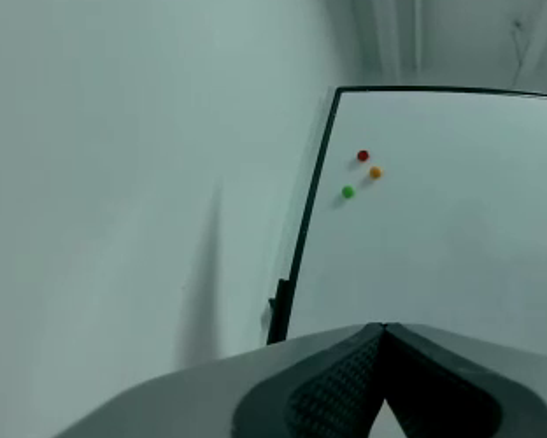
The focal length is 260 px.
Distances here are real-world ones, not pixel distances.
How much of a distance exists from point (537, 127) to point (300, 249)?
663mm

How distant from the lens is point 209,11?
0.762 metres

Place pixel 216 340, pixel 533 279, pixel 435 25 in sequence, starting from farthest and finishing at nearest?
pixel 435 25 → pixel 216 340 → pixel 533 279

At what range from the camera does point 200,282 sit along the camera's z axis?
881mm

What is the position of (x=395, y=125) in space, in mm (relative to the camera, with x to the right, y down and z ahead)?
(294, -241, 589)

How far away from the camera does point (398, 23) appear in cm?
201.8

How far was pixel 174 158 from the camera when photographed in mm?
763

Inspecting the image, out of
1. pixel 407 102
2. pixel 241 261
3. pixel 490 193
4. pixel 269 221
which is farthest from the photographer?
pixel 269 221

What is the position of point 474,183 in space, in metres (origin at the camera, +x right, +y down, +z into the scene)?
(0.421, -0.075, 0.449)

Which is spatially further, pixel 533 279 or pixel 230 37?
pixel 230 37

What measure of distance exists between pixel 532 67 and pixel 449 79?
0.989 metres

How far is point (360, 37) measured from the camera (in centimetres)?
235.8

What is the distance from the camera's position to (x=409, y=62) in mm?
2382

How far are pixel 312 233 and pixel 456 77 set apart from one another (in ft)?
10.250

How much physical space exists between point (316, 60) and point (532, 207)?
157.5 cm

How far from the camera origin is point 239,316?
3.469 feet

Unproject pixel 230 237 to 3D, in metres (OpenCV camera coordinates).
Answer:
(-0.155, 0.066, 1.008)

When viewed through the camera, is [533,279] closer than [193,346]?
Yes

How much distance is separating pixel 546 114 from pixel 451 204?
38.5 centimetres

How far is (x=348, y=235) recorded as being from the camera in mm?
557

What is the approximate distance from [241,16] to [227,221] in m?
0.762

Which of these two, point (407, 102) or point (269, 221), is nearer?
point (407, 102)

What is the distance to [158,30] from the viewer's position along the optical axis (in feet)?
2.063
